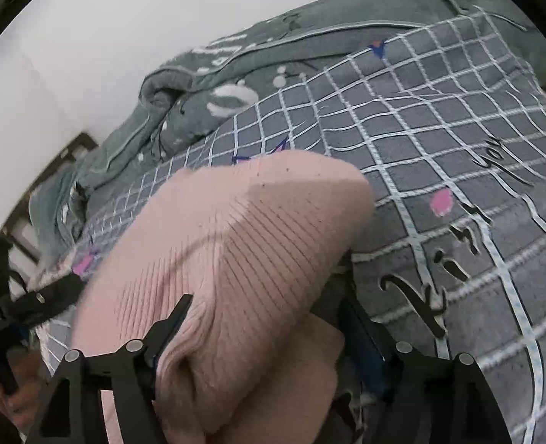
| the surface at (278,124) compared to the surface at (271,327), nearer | The surface at (271,327) |
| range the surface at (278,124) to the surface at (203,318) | 29.6 centimetres |
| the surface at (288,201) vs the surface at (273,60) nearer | The surface at (288,201) |
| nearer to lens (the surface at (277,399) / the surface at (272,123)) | The surface at (277,399) |
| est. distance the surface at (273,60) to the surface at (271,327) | 39.8 centimetres |
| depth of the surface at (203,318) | 7.8 centimetres |
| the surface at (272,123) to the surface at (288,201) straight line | 24.9 centimetres |
